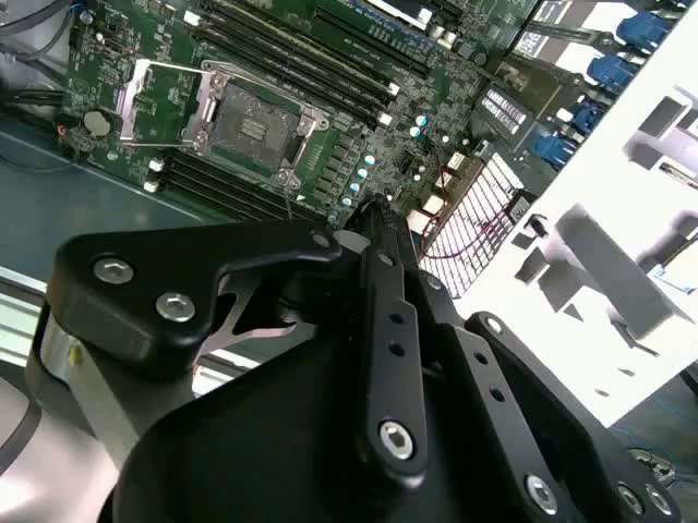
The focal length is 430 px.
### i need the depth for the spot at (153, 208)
It's about 35.9 cm away.

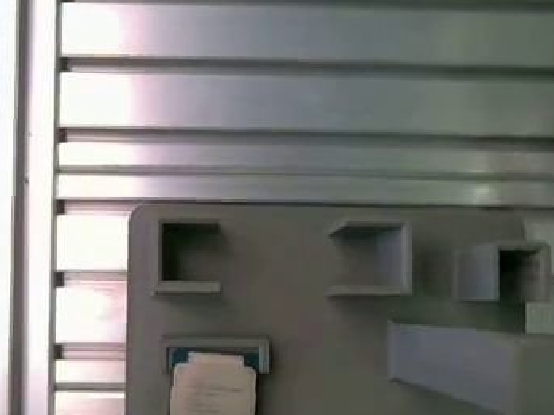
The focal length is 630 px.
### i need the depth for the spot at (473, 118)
It's about 37.8 cm away.

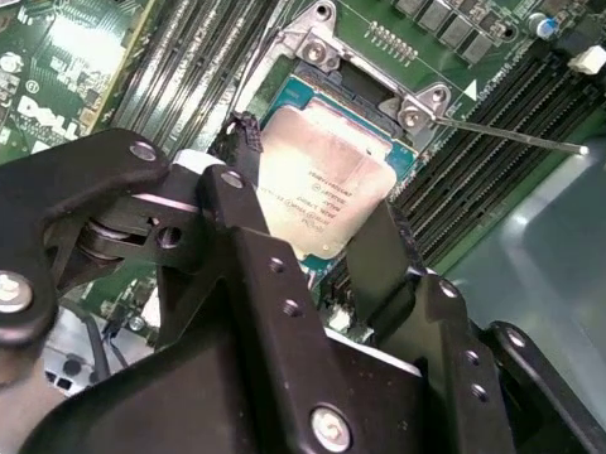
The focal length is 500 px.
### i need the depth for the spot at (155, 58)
It's about 18.9 cm away.

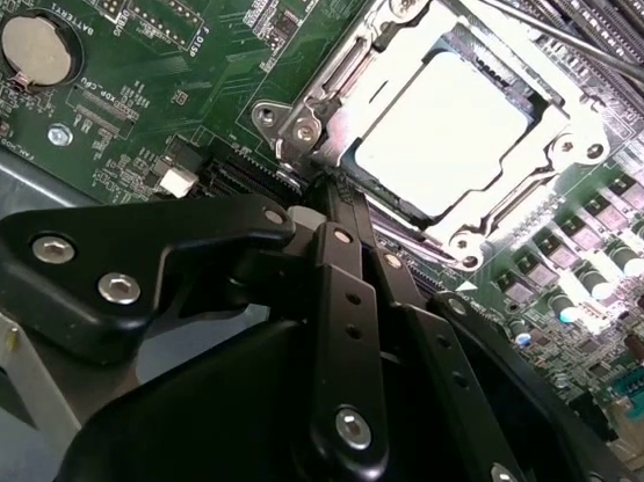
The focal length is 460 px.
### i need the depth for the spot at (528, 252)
It's about 18.0 cm away.

